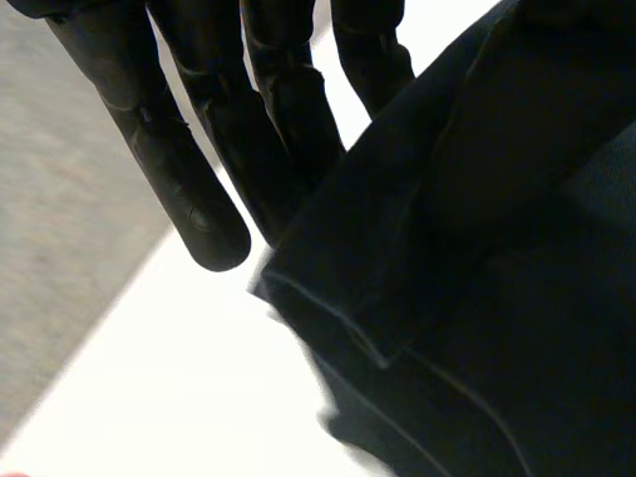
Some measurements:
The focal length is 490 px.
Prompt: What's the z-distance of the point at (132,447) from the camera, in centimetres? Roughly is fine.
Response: I'd say 38 centimetres.

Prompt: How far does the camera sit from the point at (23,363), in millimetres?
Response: The depth is 608 millimetres.

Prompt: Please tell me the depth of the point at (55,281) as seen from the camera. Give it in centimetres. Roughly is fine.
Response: 62 centimetres or so.

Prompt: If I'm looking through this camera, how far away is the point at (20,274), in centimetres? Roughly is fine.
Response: It's roughly 60 centimetres from the lens.

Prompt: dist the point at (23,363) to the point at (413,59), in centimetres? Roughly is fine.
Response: Approximately 57 centimetres.

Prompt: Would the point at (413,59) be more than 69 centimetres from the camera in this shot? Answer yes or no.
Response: No

